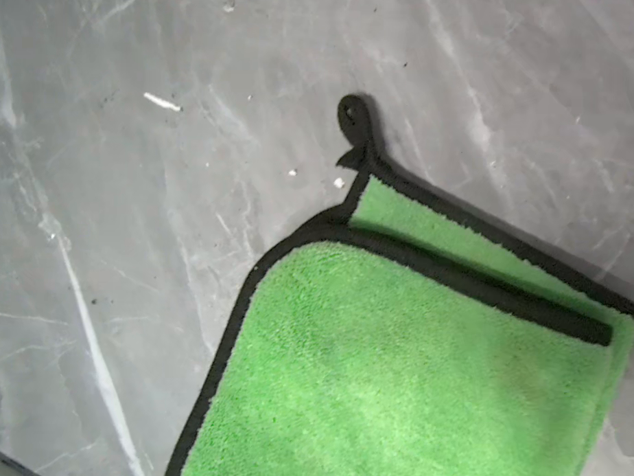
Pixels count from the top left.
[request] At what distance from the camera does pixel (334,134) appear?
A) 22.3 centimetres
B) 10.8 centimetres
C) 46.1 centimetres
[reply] A)
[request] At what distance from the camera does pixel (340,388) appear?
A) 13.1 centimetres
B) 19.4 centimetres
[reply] B)
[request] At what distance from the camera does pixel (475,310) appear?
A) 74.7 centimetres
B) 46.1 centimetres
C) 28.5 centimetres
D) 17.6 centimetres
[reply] D)
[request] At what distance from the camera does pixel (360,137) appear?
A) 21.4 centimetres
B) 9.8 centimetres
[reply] A)
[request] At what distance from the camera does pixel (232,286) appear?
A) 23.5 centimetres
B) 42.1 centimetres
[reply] A)
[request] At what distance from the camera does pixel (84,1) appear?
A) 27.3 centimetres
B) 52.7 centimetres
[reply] A)
